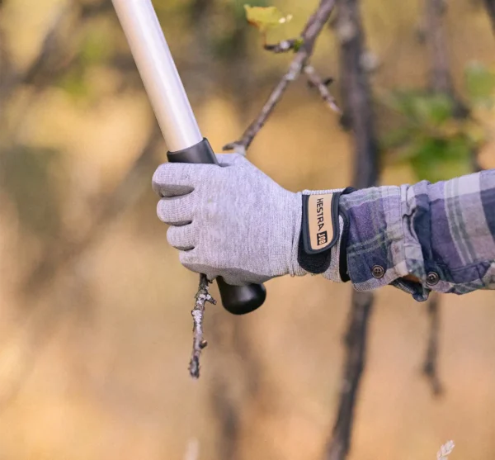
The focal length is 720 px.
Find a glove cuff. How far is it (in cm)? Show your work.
Pixel: (322, 235)
Endpoints: (322, 191), (322, 275)
Span in pixels = 275 - 191 = 84 px
Physical span ≈ 7.1 cm
Distance = focal length * physical span / span in pixels = 720 * 7.1 / 84 = 60.9 cm
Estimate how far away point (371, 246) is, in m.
0.613
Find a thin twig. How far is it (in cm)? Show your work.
Pixel: (199, 324)
Endpoints: (193, 377), (205, 275)
Span in pixels = sqrt((205 - 193)^2 + (377 - 275)^2) = 103 px
Physical span ≈ 8.1 cm
Distance = focal length * physical span / span in pixels = 720 * 8.1 / 103 = 56.6 cm
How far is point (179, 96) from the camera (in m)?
0.608
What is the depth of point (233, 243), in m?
0.595
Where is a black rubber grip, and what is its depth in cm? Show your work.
Pixel: (228, 291)
Endpoints: (191, 146), (247, 311)
Span in pixels = sqrt((247 - 191)^2 + (311 - 146)^2) = 174 px
Physical span ≈ 14.9 cm
Distance = focal length * physical span / span in pixels = 720 * 14.9 / 174 = 61.7 cm
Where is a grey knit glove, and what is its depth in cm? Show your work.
Pixel: (232, 220)
Endpoints: (153, 178), (339, 277)
Span in pixels = sqrt((339 - 153)^2 + (277 - 178)^2) = 211 px
Physical span ≈ 17.6 cm
Distance = focal length * physical span / span in pixels = 720 * 17.6 / 211 = 60.1 cm
